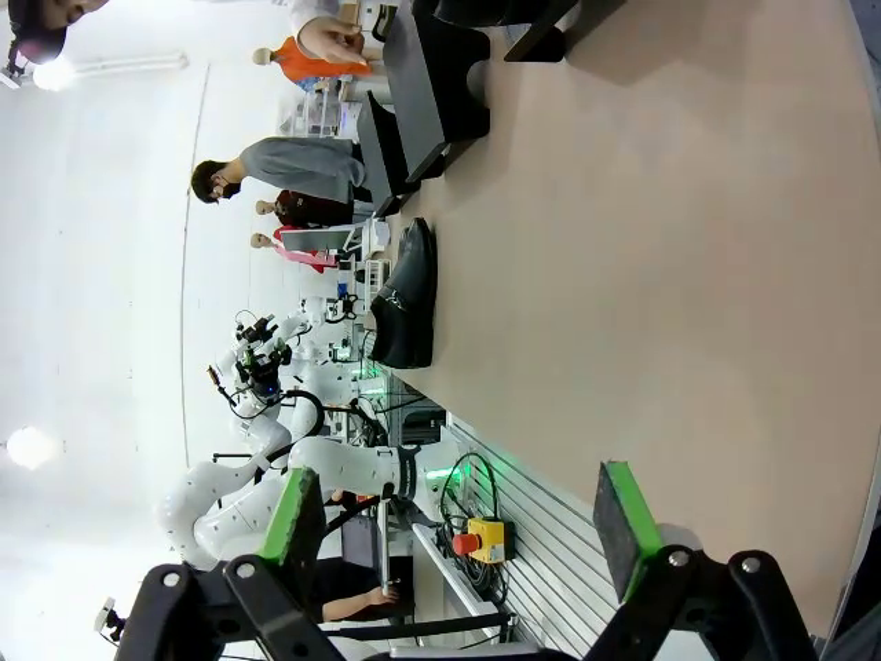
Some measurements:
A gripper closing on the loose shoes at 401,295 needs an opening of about 9.8 centimetres.
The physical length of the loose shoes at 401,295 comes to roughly 26.3 centimetres.
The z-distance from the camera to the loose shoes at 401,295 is 85.9 centimetres.
